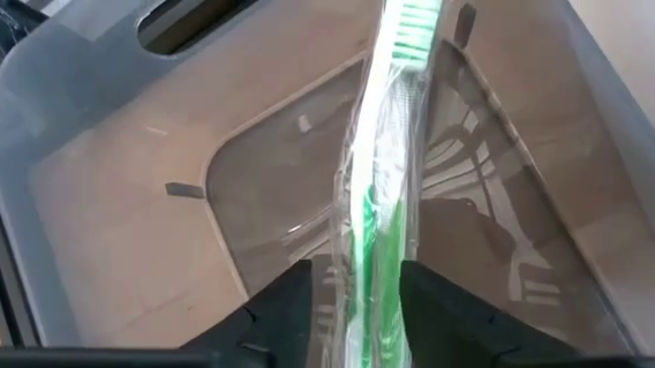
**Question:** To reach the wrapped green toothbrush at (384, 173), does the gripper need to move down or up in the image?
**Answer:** Up

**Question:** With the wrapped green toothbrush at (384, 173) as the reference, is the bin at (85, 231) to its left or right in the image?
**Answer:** Left

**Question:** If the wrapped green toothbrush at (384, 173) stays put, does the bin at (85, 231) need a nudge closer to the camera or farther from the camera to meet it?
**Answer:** Closer

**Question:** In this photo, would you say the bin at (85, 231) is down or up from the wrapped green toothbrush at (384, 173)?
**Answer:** Down

